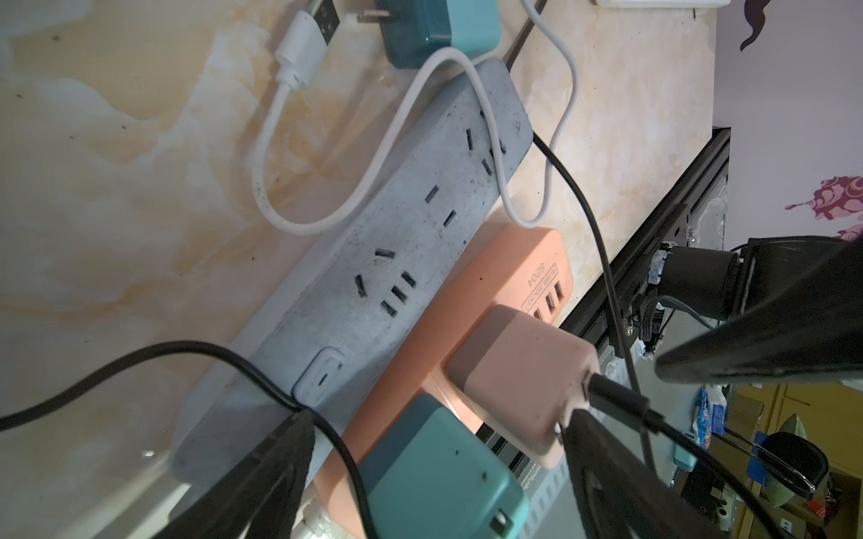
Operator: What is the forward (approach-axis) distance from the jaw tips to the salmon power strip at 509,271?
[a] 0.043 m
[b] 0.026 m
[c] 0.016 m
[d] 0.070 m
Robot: d
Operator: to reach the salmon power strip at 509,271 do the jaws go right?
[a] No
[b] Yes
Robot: b
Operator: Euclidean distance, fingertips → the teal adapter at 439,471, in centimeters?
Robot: 1.0 cm
